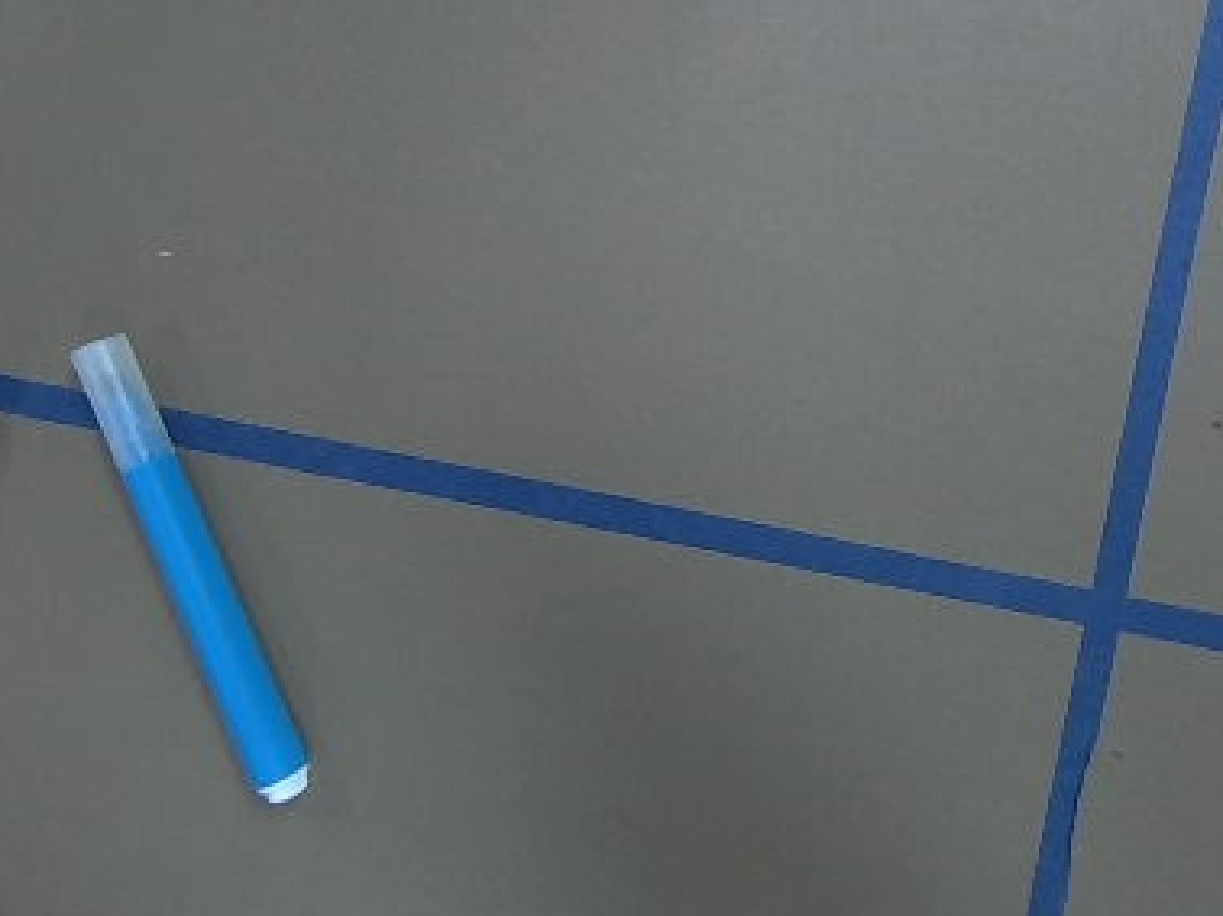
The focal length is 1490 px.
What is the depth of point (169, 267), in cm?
41.4
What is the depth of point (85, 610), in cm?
41.2
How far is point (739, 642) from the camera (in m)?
0.42
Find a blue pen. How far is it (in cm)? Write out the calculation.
Pixel: (186, 551)
Edges: (99, 342), (291, 799)
Size in pixels = sqrt((291 - 99)^2 + (799 - 342)^2) = 496 px
Physical size: about 13.3 cm
Depth = focal length * physical size / size in pixels = 1490 * 13.3 / 496 = 40.0 cm
